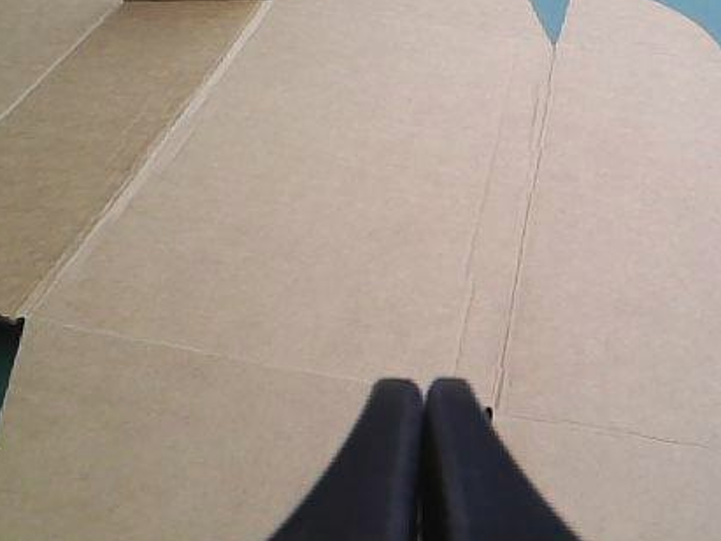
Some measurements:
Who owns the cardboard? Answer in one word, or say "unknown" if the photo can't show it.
Unknown
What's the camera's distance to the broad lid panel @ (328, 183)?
42.0 cm
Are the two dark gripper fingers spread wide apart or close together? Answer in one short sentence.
The two dark gripper fingers are close together.
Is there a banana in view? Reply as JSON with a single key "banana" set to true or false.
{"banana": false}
